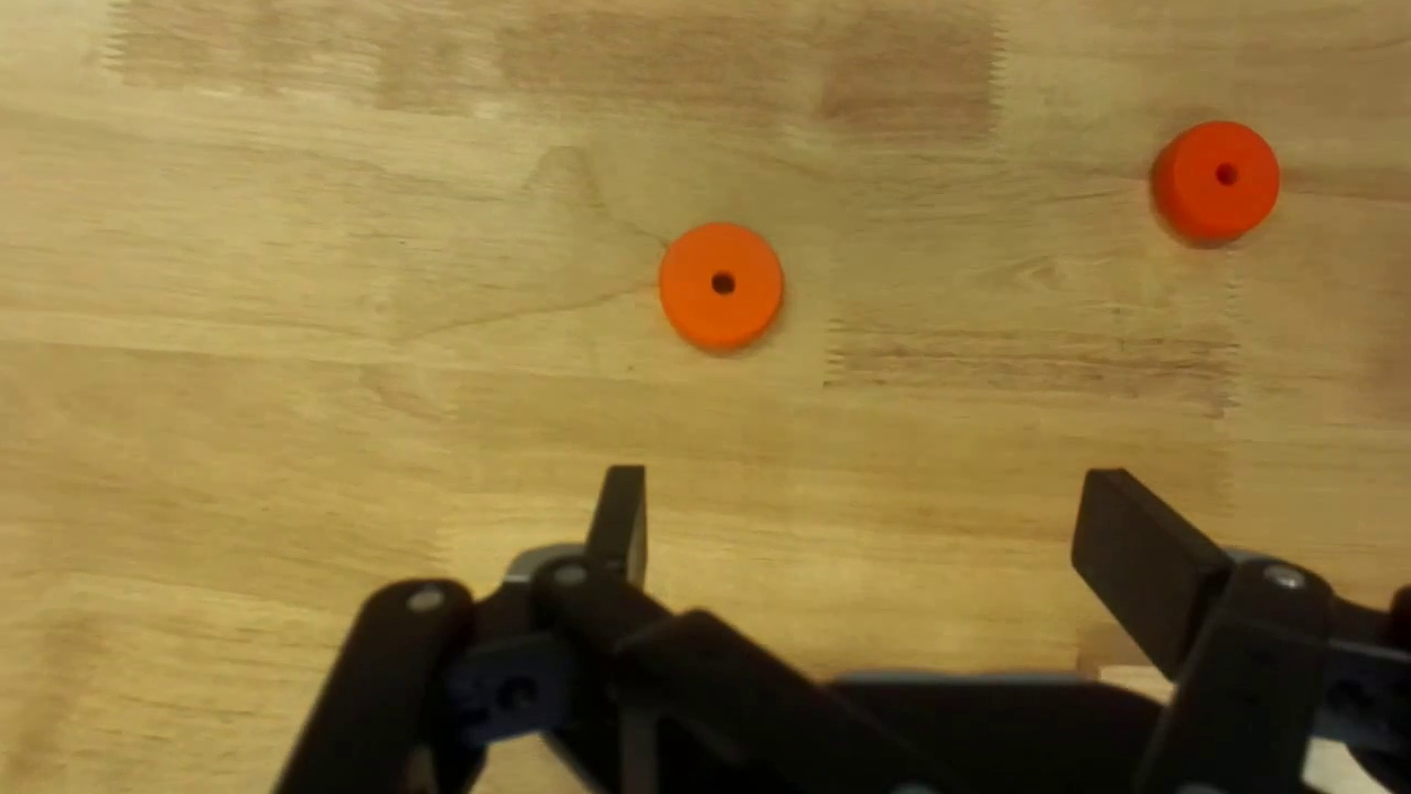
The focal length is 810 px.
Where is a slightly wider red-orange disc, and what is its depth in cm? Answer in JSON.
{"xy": [722, 274], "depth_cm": 24.0}
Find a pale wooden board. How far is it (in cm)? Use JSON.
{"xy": [349, 200], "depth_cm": 24.1}
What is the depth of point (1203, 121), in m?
0.27
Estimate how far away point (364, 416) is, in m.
0.24
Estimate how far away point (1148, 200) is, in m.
0.26
